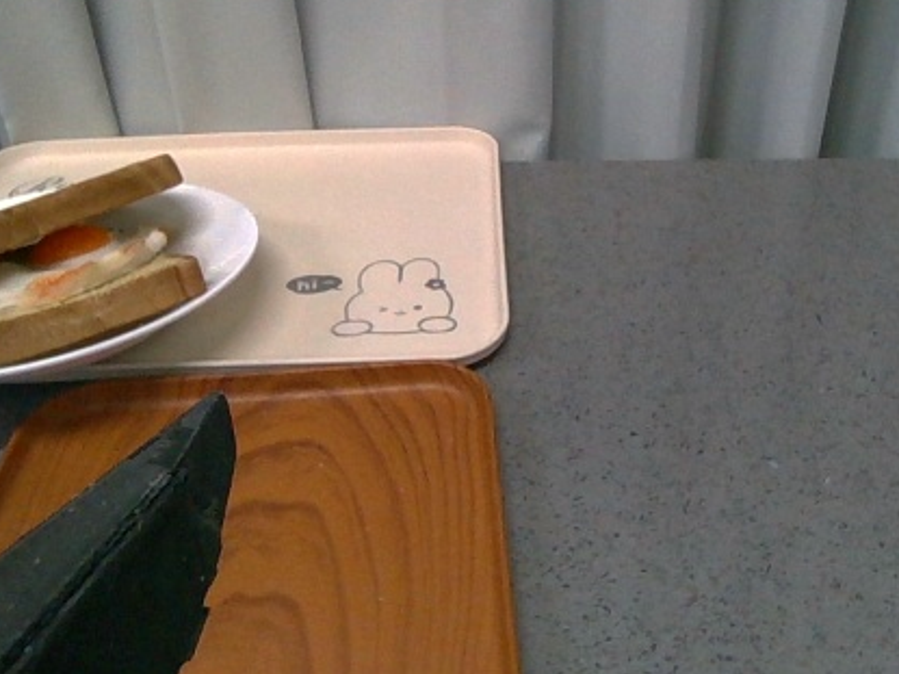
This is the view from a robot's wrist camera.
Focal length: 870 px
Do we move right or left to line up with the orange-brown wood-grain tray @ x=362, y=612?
left
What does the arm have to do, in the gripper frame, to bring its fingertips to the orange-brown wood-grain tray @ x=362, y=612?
left: 6.1 cm; down: 22.2 cm; forward: 13.2 cm
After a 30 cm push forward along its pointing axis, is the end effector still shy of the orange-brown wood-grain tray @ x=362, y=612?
no
